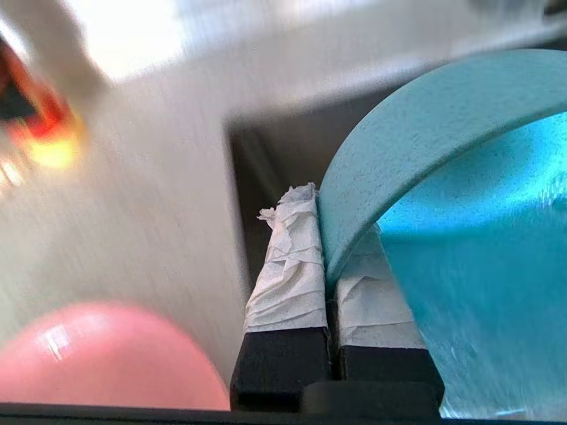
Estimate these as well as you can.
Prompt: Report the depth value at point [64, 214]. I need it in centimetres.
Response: 33.4 centimetres

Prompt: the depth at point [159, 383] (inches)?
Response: 9.6 inches

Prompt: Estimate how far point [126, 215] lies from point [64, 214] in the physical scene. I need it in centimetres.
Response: 6.3 centimetres

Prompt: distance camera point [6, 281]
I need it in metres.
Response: 0.311 metres

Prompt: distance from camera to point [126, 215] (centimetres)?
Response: 32.1 centimetres

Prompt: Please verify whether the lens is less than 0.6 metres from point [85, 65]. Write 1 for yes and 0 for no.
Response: 1

